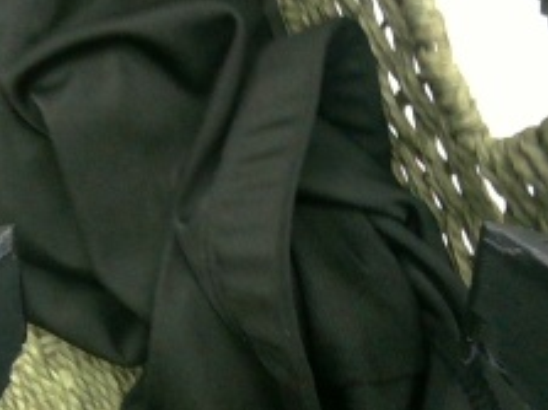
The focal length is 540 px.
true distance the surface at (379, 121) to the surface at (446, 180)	25 mm
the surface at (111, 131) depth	145 mm
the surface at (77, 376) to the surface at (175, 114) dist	85 mm
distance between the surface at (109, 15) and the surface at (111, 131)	37 mm
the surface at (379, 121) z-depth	154 mm
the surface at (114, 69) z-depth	149 mm
